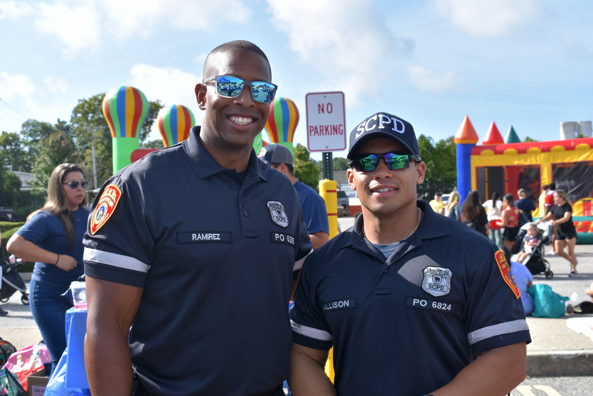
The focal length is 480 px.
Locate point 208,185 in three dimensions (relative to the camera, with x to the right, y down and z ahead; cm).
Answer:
(-35, -5, 193)

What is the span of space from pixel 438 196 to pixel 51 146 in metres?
38.3

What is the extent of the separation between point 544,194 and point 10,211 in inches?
1194

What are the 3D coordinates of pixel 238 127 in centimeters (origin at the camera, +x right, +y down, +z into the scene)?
(-24, -30, 204)

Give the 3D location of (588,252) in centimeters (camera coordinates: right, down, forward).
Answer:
(841, 156, 1392)

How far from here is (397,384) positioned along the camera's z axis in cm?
178

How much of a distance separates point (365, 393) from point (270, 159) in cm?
334

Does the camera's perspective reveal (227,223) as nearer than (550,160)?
Yes

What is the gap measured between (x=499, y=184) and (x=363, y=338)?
1653 centimetres

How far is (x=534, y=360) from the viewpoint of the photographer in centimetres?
471

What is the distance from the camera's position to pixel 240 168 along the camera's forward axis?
6.93ft

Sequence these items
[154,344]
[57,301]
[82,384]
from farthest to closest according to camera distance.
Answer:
[57,301] → [82,384] → [154,344]

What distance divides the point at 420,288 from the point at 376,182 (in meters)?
0.47

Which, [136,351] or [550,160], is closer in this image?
[136,351]

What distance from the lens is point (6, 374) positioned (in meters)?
3.52

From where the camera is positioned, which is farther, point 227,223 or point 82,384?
point 82,384

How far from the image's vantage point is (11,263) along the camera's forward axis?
28.9 ft

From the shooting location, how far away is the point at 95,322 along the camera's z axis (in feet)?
5.51

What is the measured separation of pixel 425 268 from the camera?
186cm

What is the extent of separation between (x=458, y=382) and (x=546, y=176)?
53.4 feet

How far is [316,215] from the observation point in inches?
175

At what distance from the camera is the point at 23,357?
13.8 feet

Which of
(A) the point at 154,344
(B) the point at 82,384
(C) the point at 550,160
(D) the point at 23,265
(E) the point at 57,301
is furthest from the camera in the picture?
(C) the point at 550,160
